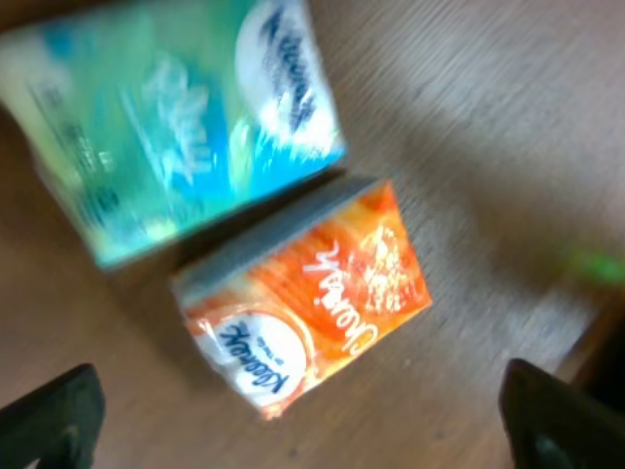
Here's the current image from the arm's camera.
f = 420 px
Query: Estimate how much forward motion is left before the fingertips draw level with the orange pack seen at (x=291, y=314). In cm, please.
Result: Still 3.2 cm.
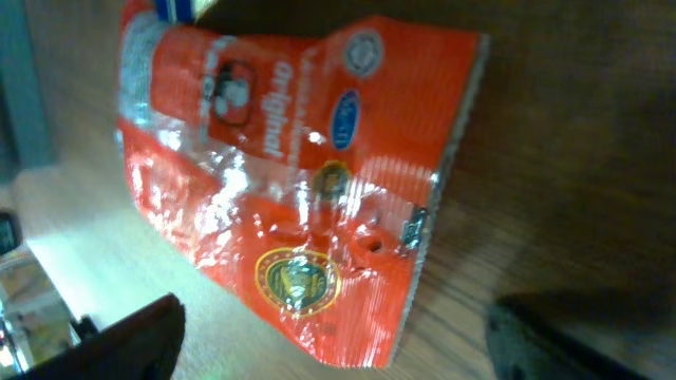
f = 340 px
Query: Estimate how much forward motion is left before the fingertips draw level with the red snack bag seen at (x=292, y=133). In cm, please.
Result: Still 1.5 cm.
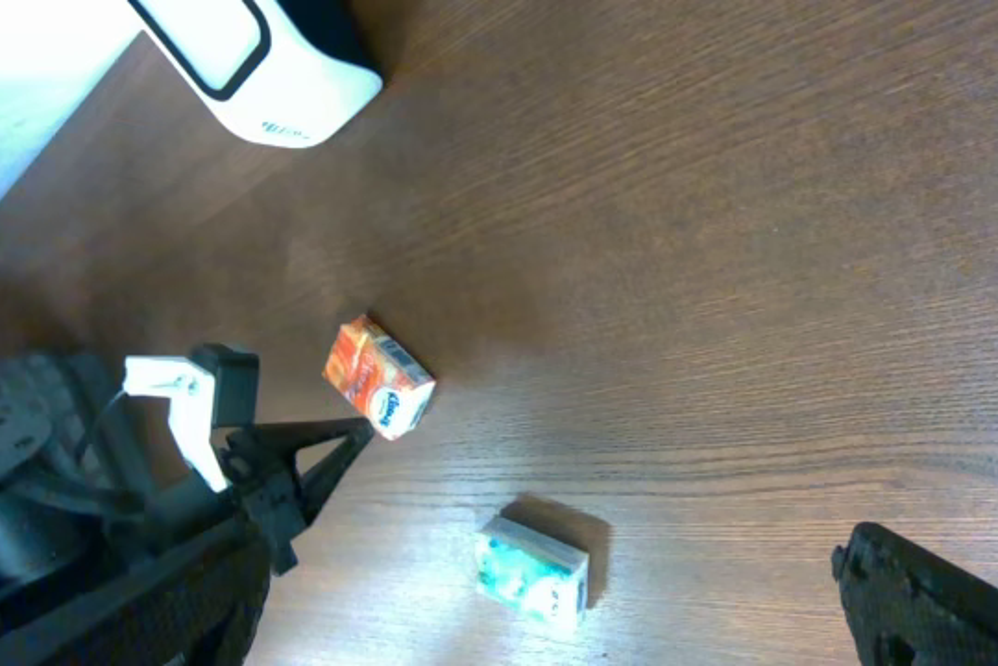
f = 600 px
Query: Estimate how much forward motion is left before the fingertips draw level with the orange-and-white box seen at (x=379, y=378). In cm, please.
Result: Still 28.1 cm.
